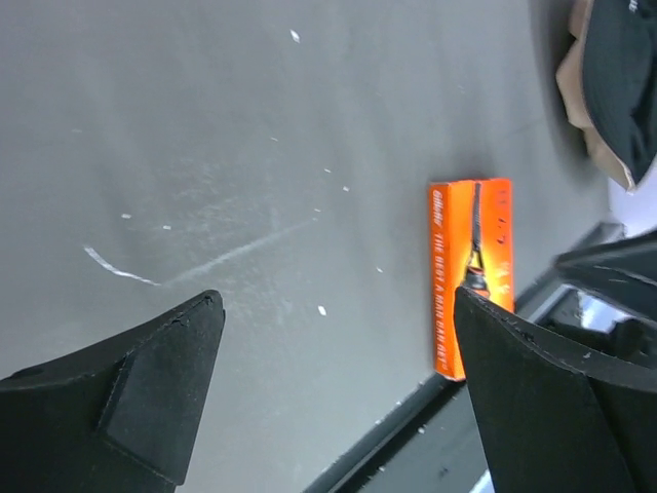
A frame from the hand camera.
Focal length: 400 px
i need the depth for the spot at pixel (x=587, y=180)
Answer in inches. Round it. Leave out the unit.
22
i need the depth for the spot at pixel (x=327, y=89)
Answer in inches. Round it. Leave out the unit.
11
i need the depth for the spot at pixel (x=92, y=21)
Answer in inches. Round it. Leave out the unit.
8
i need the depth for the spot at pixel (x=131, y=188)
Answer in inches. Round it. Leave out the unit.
8
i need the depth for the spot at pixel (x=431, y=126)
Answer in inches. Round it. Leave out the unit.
14
